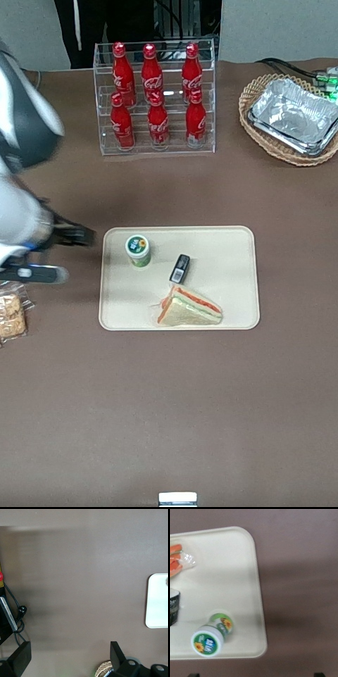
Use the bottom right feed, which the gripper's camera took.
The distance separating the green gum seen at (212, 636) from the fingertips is 19.5 cm.
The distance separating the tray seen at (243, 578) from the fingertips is 24.4 cm.
